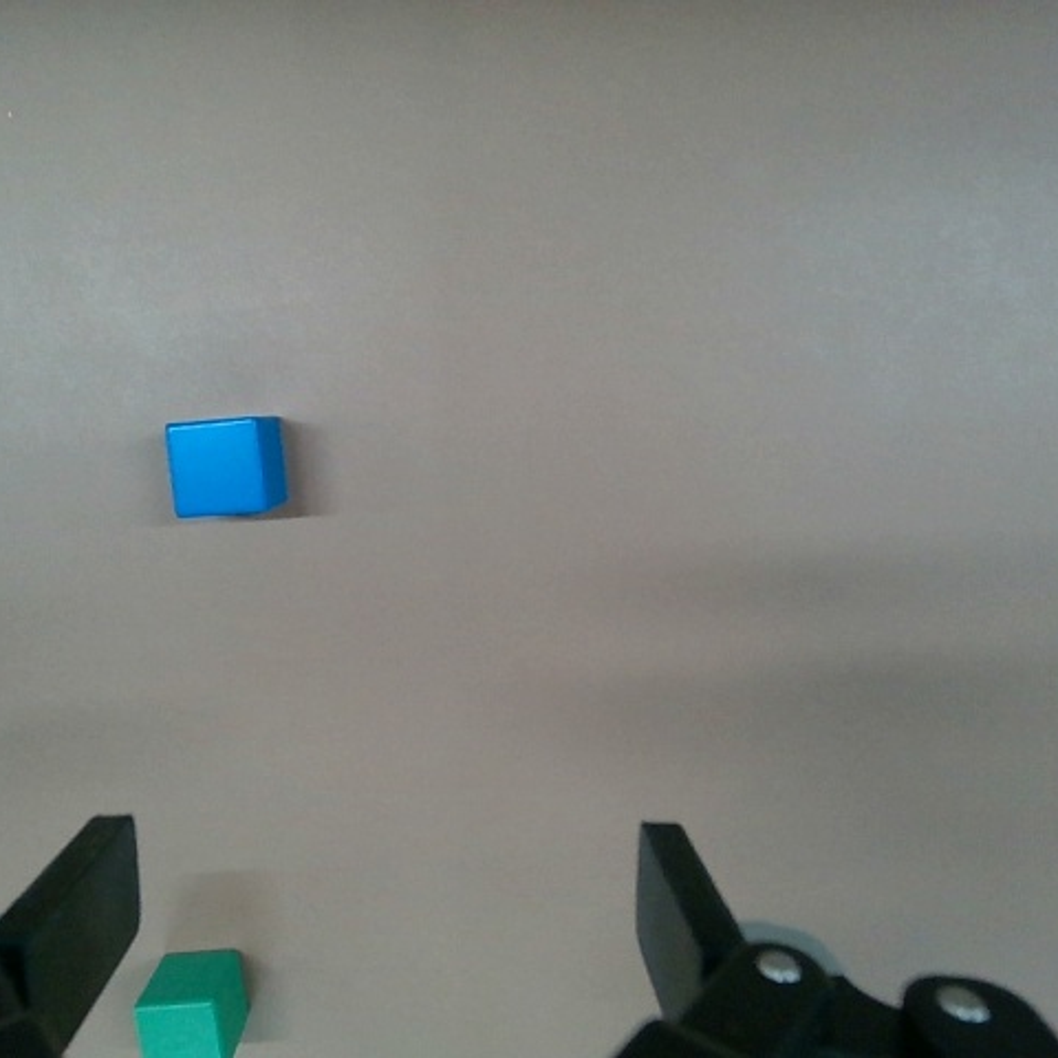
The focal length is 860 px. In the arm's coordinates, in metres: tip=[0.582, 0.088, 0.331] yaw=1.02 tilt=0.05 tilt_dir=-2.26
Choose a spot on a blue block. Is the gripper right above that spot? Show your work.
Blue block: pixel (223, 461)
Going straight down, the gripper lands at: (454, 571)
Offset right in the picture ≈ -0.118 m
Offset up in the picture ≈ 0.067 m
Picture right, in the arm's axes = (cos(yaw), sin(yaw)) = (cos(1.02), sin(1.02)) = (0.523, 0.852)
Picture up, in the arm's axes = (-sin(yaw), cos(yaw)) = (-0.852, 0.523)
Move = offset right × picture right + offset up × picture up = -0.118 × (0.523, 0.852) + 0.067 × (-0.852, 0.523) = (-0.119, -0.065) m
Goal = tip + move = (0.582, 0.088) + (-0.119, -0.065) = (0.463, 0.023) m
Distance to move = √((-0.119)² + (-0.065)²) = 0.136 m
Lined up (within 0.02 m)? 0.136 ≥ 0.02, so no
